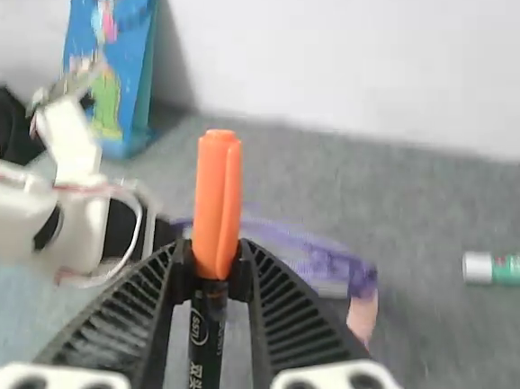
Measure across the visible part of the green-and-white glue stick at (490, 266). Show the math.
Actual size ~ 2.6 cm
Edges: (490, 283), (491, 254)
Size in pixels = sqrt((491 - 490)**2 + (283 - 254)**2) = 29 px
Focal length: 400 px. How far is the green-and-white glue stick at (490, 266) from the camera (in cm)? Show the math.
Distance = focal length * actual size / size in pixels = 400 * 2.6 / 29 = 35.9 cm
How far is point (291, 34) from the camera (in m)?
0.553
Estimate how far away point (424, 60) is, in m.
0.484
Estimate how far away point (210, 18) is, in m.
0.608
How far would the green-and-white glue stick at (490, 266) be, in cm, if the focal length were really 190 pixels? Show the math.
Distance = focal length * actual size / size in pixels = 190 * 2.6 / 29 = 17.0 cm
